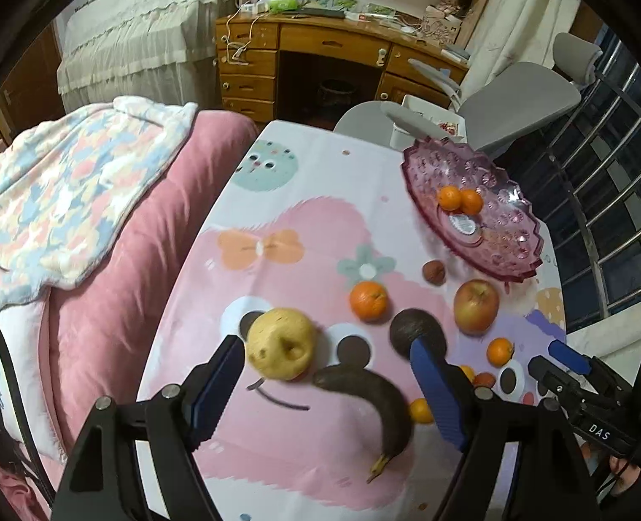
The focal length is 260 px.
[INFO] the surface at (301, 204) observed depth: 357 mm
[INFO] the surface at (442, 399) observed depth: 76 mm
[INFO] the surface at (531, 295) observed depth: 344 mm
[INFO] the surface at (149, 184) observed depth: 486 mm
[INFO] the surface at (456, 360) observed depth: 281 mm
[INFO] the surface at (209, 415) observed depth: 71 mm
